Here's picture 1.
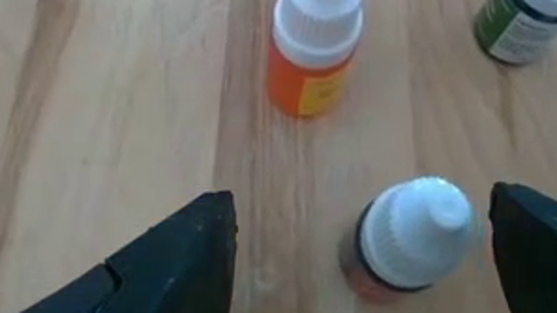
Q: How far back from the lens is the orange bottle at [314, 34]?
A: Approximately 114 millimetres.
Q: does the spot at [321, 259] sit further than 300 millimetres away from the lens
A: No.
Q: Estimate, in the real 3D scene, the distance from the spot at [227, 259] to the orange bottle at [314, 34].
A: About 45 millimetres apart.
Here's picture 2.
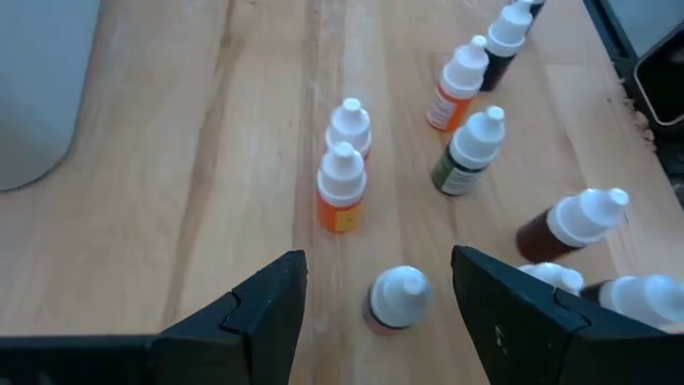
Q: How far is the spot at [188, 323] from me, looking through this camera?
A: Maybe 62 millimetres.
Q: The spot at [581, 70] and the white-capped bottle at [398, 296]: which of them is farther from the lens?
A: That would be the spot at [581, 70].
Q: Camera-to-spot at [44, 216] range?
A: Close to 149 millimetres.
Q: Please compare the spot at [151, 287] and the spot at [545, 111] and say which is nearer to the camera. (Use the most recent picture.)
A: The spot at [151, 287] sits closer.
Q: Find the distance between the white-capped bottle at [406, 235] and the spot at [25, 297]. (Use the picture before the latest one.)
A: About 83 millimetres.
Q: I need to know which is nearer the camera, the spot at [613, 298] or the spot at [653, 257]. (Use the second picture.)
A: Closer: the spot at [613, 298]
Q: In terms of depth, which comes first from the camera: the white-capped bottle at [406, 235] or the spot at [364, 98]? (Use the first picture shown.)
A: The white-capped bottle at [406, 235], I think.
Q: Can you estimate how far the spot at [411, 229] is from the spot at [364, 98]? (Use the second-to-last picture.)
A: Straight line: 59 millimetres.
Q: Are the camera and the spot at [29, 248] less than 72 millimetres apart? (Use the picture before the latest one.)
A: No.
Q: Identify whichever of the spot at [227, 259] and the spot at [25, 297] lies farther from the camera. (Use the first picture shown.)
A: Farther: the spot at [25, 297]
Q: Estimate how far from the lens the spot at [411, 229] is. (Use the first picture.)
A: It's 99 millimetres away.
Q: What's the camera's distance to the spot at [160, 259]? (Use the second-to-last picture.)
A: Maybe 79 millimetres.
